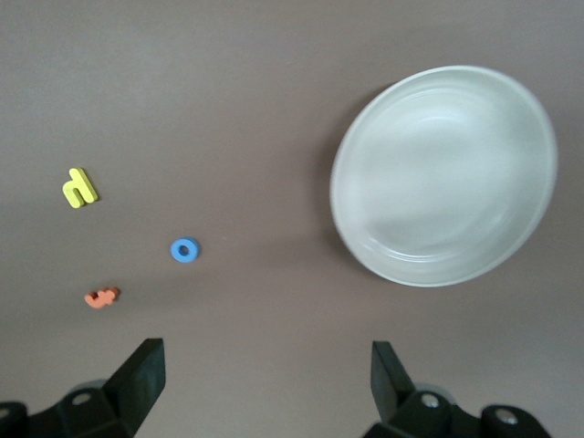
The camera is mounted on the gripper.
Out of the surface at (x=242, y=380) and the surface at (x=220, y=44), which is closer in?
surface at (x=220, y=44)

Does the camera see the surface at (x=328, y=359) at a greater distance than the surface at (x=255, y=215)?
Yep.

Of the two, the surface at (x=304, y=300) and the surface at (x=158, y=70), which one is farther back?
surface at (x=304, y=300)

What's the camera depth reading for the surface at (x=359, y=198) in cm?
32.7

Distance of the surface at (x=255, y=215) relative to the surface at (x=220, y=44) in cm?
15.1

